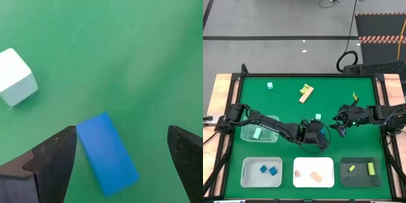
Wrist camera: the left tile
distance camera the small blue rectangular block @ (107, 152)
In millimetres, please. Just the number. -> 147
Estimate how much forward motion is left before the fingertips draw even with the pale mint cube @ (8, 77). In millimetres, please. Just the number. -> 38
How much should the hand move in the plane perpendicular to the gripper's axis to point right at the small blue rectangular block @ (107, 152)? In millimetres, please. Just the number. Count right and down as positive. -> (-9, 30)
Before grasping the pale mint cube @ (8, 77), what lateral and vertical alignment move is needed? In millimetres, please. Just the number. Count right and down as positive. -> (-82, -28)
